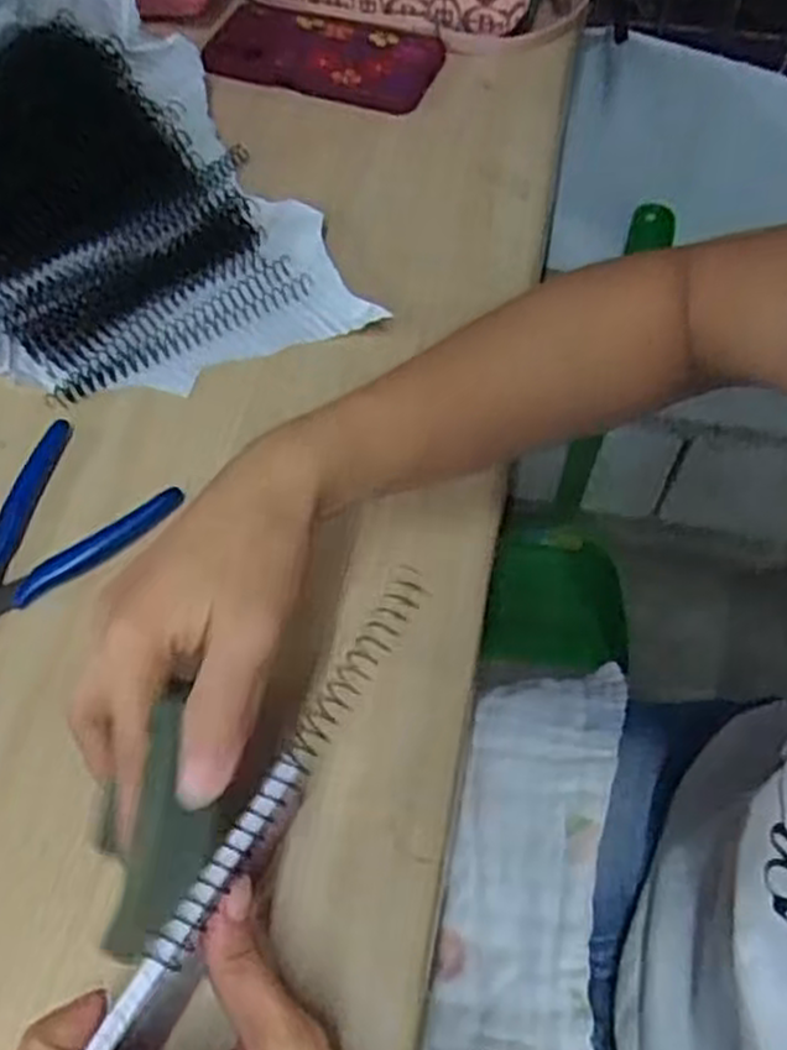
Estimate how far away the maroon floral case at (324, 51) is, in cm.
65.9
